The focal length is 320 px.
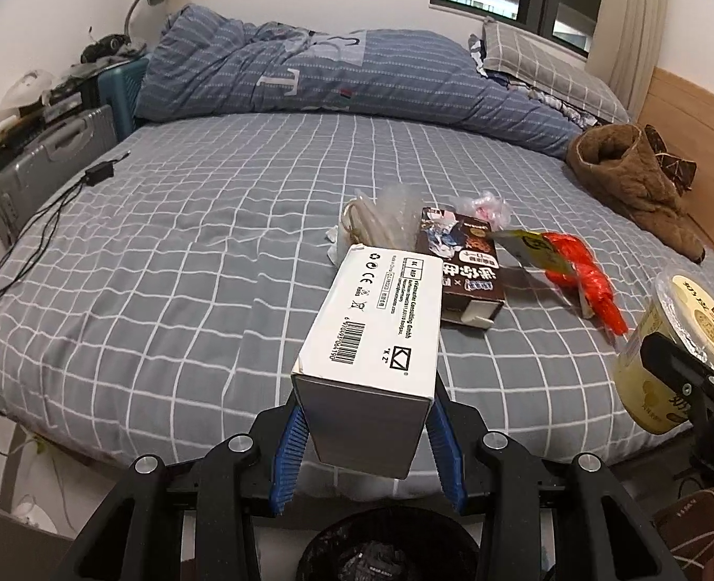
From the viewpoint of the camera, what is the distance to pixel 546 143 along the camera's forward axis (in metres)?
0.87

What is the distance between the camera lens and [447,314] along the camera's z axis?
30.5cm

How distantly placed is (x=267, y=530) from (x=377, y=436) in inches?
26.37

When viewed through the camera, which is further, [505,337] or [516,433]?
[505,337]

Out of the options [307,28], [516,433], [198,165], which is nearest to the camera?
[516,433]

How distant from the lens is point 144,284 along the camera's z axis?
30.9cm

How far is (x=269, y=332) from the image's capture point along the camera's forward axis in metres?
0.29

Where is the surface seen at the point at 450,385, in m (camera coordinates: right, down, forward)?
(0.081, 0.082, 0.264)

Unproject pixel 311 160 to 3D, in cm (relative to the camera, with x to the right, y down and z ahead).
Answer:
(-8.9, -25.5, 59.7)

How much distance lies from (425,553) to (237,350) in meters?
0.52

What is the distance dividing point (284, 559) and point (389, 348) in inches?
27.43

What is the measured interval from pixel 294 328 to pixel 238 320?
57mm

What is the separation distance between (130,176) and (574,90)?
1362 millimetres

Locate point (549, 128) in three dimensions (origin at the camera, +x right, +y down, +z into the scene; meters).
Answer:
(0.629, -0.544, 0.839)

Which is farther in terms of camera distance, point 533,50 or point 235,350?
point 533,50

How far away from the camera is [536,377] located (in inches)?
10.57

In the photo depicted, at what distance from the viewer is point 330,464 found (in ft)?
0.42

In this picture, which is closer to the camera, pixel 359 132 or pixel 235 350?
pixel 235 350

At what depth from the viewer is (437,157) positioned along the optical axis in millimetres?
695

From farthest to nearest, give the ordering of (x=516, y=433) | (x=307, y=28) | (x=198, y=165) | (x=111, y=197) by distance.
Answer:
(x=307, y=28)
(x=198, y=165)
(x=111, y=197)
(x=516, y=433)

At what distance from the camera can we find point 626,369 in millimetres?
126

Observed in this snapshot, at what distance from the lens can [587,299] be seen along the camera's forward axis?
324mm

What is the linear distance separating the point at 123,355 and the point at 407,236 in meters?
0.33
